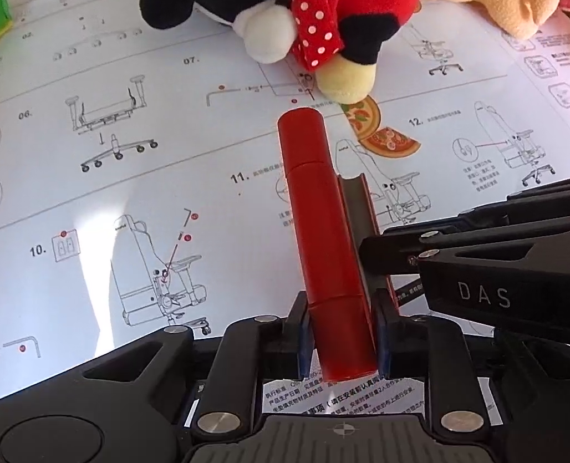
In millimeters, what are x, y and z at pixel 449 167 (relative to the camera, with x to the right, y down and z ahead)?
(114, -44, 270)

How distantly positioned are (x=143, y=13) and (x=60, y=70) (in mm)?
86

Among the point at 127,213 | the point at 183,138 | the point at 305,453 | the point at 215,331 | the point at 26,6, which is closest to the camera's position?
the point at 305,453

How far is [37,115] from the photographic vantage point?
0.836ft

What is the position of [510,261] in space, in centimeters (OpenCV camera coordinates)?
(5.8, 0.9, 9.6)

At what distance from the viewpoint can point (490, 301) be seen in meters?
0.101

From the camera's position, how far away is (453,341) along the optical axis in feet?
0.289

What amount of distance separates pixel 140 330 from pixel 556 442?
199 millimetres

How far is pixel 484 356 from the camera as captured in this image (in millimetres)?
85

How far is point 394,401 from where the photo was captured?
0.202m

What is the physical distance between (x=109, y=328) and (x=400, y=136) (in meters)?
0.223

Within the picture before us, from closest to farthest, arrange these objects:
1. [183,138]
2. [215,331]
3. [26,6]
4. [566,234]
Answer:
1. [566,234]
2. [215,331]
3. [183,138]
4. [26,6]

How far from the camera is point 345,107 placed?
0.927 feet

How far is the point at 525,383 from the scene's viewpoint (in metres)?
0.065

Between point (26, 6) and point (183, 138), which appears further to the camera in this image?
point (26, 6)

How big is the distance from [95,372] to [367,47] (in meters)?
0.241

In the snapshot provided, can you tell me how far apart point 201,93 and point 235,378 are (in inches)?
9.40

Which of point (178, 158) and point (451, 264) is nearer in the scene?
point (451, 264)

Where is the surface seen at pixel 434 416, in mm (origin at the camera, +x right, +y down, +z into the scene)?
(24, 32, 61)

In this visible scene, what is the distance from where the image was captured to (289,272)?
0.751 feet

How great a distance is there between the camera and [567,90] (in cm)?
33.3

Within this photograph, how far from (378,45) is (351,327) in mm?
193

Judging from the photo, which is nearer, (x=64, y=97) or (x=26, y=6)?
(x=64, y=97)
